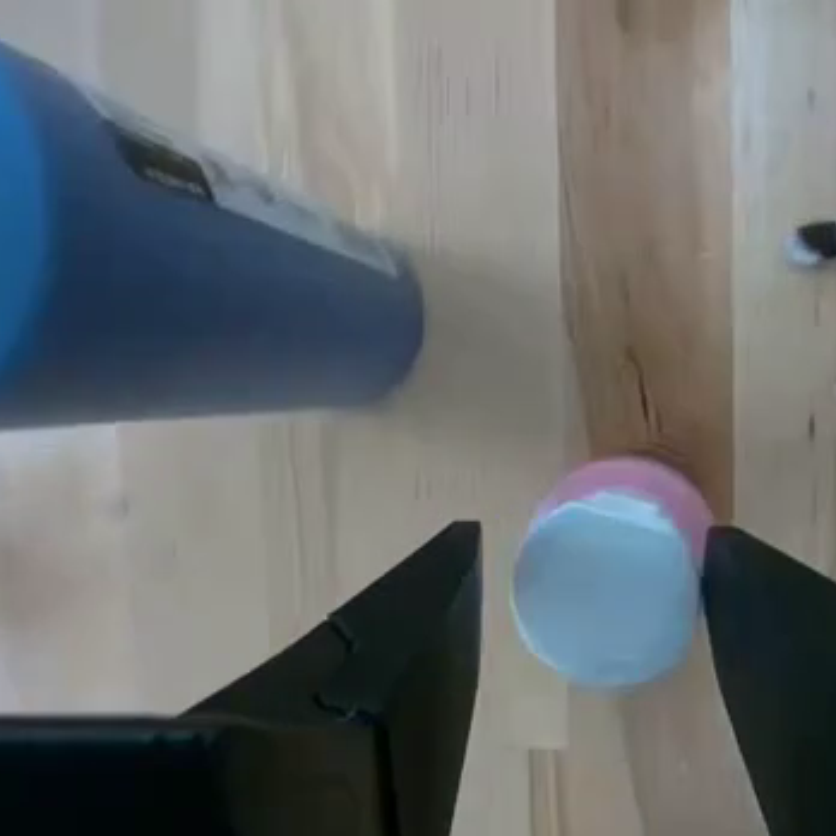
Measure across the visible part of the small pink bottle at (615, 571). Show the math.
Physical size ≈ 2.5 cm
Opposite edges: (517, 558), (700, 583)
Size in the image = √((700 - 517)² + (583 - 558)²) = 185 px
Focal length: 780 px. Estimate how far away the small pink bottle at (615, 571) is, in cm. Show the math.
Depth = focal length × physical size / size in the image = 780 × 2.5 / 185 = 10.5 cm
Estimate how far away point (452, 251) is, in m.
0.211
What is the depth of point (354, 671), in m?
0.066
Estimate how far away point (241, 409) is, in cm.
15.1
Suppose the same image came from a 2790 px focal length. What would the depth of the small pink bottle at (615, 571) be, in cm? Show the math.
Depth = focal length × physical size / size in the image = 2790 × 2.5 / 185 = 37.7 cm
